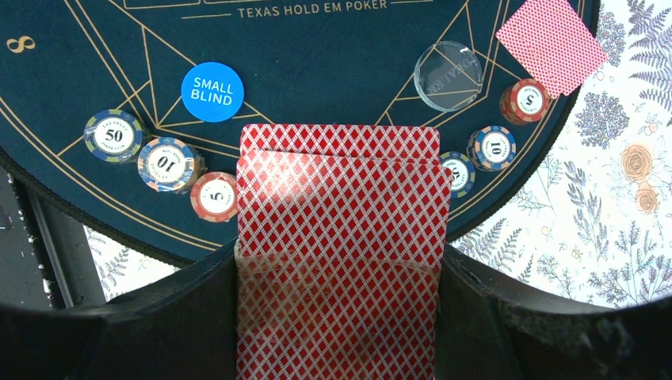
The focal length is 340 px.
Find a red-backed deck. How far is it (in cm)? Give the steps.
Location: (341, 197)
Opposite edges: (234, 251), (442, 254)
Size in the image = √((442 − 234)² + (254 − 251)²) = 208 px
Physical size ≈ 6.4 cm
Distance = focal length × physical size / size in the image = 340 × 6.4 / 208 = 10.5 cm
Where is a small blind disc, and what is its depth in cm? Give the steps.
Location: (212, 91)
Opposite edges: (181, 92), (244, 92)
Size in the image = 244 − 181 = 63 px
Physical size ≈ 5.1 cm
Distance = focal length × physical size / size in the image = 340 × 5.1 / 63 = 27.5 cm
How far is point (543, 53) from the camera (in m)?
0.332
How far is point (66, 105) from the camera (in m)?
0.265
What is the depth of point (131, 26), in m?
0.277
